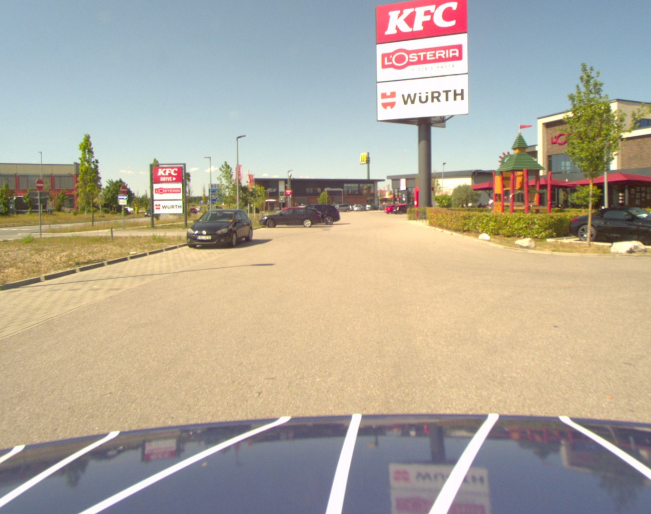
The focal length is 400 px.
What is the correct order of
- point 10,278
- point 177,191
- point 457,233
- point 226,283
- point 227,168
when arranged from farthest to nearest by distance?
point 227,168 > point 177,191 > point 457,233 > point 10,278 > point 226,283

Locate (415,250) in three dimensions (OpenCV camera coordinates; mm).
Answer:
(3215, -243, 14122)

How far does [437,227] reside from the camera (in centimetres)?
2442

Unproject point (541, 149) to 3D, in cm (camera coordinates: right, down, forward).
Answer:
(2079, -1028, 3630)

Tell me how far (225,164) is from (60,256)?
22.3 meters

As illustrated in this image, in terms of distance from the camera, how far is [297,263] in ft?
38.8

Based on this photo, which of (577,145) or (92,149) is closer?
(577,145)

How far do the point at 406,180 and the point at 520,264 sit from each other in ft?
195

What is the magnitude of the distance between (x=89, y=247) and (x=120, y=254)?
3.12m

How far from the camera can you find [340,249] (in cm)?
1497

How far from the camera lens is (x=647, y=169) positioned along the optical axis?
24001 millimetres

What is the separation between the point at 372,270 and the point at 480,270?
8.77 feet

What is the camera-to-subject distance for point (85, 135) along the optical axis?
30.4 metres

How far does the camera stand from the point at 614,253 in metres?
10.7

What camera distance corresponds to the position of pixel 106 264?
43.1ft

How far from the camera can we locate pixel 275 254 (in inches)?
556

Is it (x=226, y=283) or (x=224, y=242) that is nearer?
(x=226, y=283)

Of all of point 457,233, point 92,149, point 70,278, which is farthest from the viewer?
point 92,149

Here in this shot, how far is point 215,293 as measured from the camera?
818 centimetres

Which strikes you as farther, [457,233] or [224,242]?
[457,233]

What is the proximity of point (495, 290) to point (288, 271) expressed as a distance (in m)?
5.17

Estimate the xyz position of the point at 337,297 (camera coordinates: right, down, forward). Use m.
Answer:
(0.25, 0.71, 7.46)

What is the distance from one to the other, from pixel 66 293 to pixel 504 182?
69.0 ft
